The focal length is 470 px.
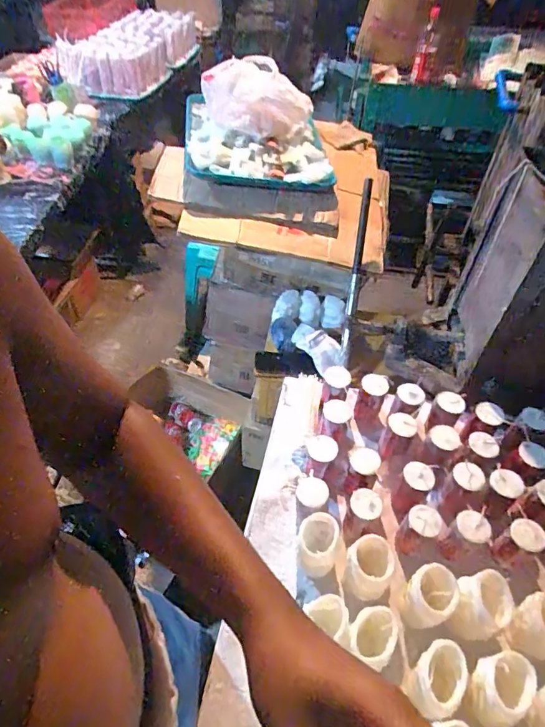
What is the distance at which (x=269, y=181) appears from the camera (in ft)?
3.391

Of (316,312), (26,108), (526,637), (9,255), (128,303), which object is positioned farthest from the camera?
(128,303)

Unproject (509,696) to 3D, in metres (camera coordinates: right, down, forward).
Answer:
(0.280, 0.395, 0.551)

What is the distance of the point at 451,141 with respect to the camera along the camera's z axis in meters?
1.702

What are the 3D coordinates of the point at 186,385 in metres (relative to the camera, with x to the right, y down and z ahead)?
(-0.294, 0.074, 1.596)

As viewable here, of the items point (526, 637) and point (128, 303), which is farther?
point (128, 303)

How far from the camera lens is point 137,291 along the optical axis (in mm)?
2122

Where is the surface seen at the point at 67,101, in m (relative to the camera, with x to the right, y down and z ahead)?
(-0.782, -0.998, 1.776)

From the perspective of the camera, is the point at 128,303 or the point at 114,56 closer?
the point at 114,56

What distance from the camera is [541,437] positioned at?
2.729 ft

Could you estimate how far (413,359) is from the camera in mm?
979

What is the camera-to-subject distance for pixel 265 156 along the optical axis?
1030 mm

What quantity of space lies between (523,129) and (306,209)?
81.7cm

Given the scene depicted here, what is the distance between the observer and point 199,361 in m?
1.843

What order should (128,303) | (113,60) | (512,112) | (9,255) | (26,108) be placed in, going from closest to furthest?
1. (9,255)
2. (512,112)
3. (26,108)
4. (113,60)
5. (128,303)

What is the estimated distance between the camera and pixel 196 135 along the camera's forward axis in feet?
3.493

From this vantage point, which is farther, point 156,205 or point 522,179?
point 156,205

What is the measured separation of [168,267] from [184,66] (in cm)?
112.8

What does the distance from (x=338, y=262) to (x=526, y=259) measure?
1.178 feet

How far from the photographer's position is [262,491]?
83.2 centimetres

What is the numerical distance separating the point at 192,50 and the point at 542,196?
2172 millimetres

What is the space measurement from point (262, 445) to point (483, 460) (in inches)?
25.57

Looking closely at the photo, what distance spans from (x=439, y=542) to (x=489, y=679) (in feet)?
0.740
